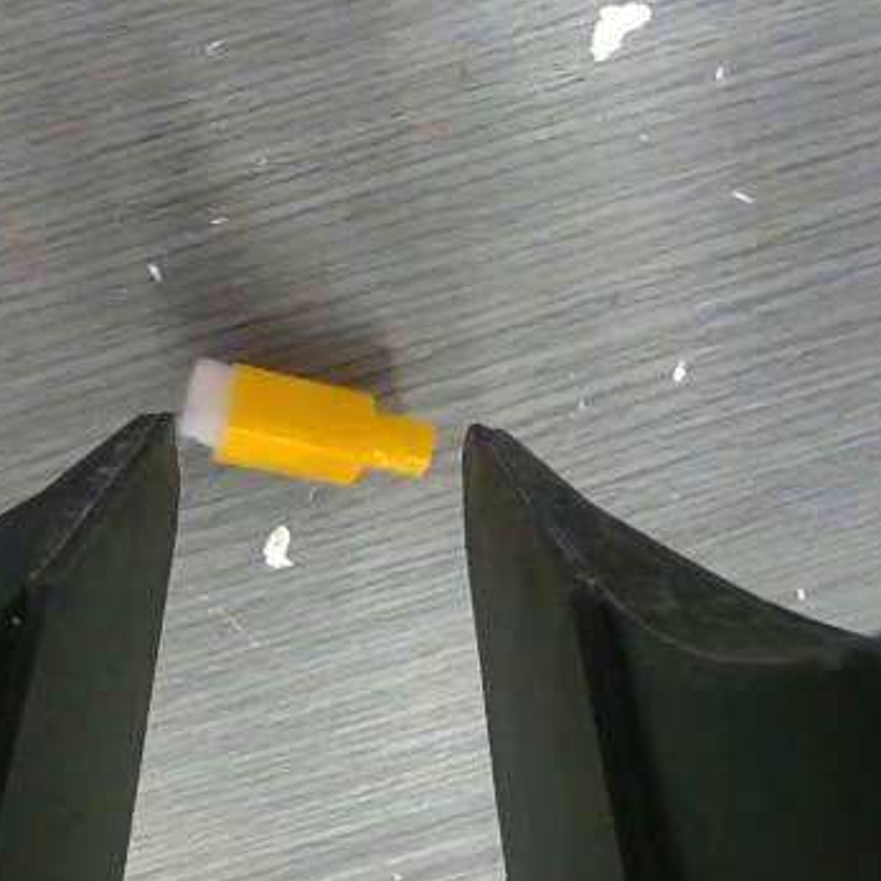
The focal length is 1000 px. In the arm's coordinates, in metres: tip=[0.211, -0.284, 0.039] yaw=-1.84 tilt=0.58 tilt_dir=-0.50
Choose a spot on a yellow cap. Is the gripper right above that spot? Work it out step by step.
Yellow cap: pixel (283, 425)
Spot straight below the gripper: (308, 420)
Gap right in the picture ≈ -0.004 m
Gap up in the picture ≈ 0.000 m
Picture right, in the arm's axes = (cos(yaw), sin(yaw)) = (cos(-1.84), sin(-1.84)) = (-0.266, -0.964)
Picture up, in the arm's axes = (-sin(yaw), cos(yaw)) = (0.964, -0.266)
Move = gap right × picture right + gap up × picture up = -0.004 × (-0.266, -0.964) + 0.000 × (0.964, -0.266) = (0.001, 0.004) m
Goal = tip + move = (0.211, -0.284) + (0.001, 0.004) = (0.212, -0.280) m
Length of the move = √(0.001² + 0.004²) = 0.004 m
Lined up (within 0.02 m)? 0.004 < 0.02, so yes
